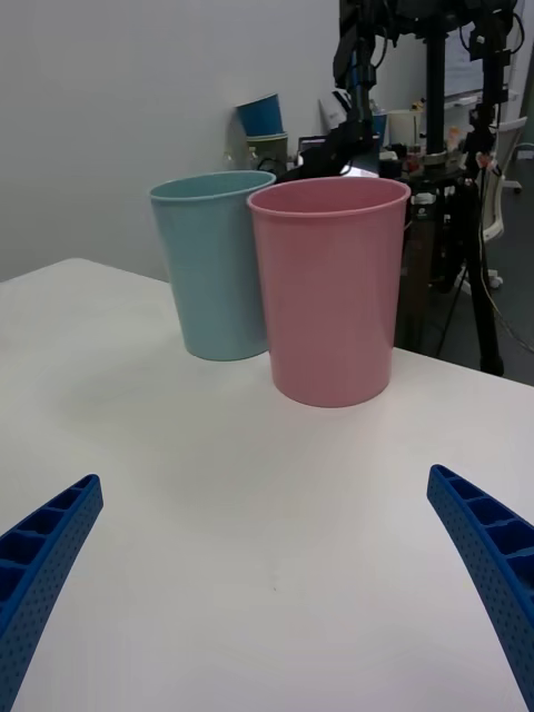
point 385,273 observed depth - 0.43 meters
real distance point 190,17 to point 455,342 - 1.80 meters
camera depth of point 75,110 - 1.45 meters
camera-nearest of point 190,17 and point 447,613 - point 447,613
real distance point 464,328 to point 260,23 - 1.73 meters
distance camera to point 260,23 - 1.94 meters
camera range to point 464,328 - 2.21 meters
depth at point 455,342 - 2.13 meters
